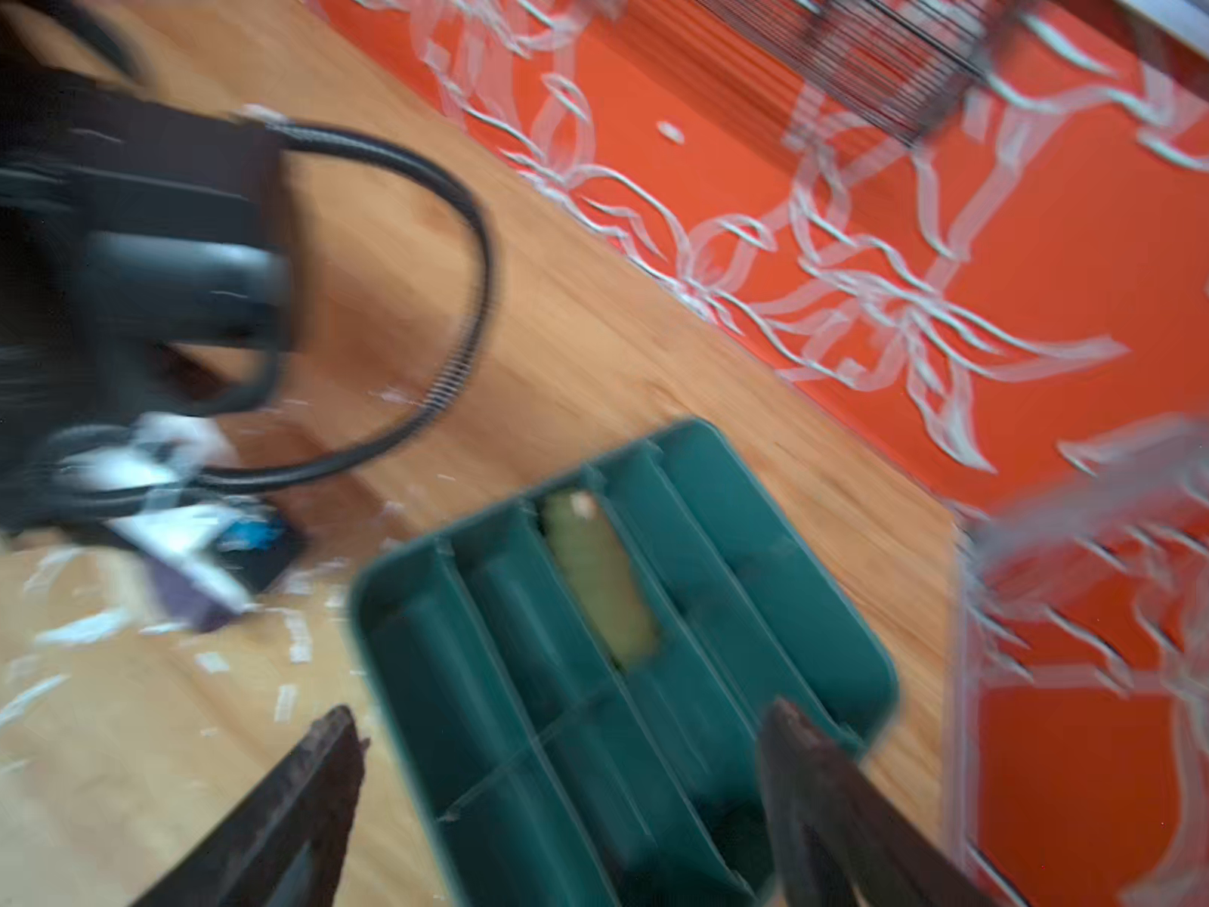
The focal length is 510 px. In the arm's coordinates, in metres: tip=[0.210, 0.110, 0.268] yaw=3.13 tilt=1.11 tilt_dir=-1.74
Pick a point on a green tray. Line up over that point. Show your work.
Green tray: pixel (582, 772)
Going straight down, the gripper lands at: (422, 797)
Offset right in the image ≈ 0.098 m
Offset up in the image ≈ 0.012 m
Image right, in the arm's axes = (cos(yaw), sin(yaw)) = (cos(3.13), sin(3.13)) = (-1.000, 0.012)
Image up, in the arm's axes = (-sin(yaw), cos(yaw)) = (-0.012, -1.000)
Move = offset right × image right + offset up × image up = 0.098 × (-1.000, 0.012) + 0.012 × (-0.012, -1.000) = (-0.098, -0.011) m
Target = tip + move = (0.210, 0.110) + (-0.098, -0.011) = (0.112, 0.099) m
Length of the move = √((-0.098)² + (-0.011)²) = 0.099 m
Lined up before moving (within 0.02 m)? 0.099 ≥ 0.02, so no
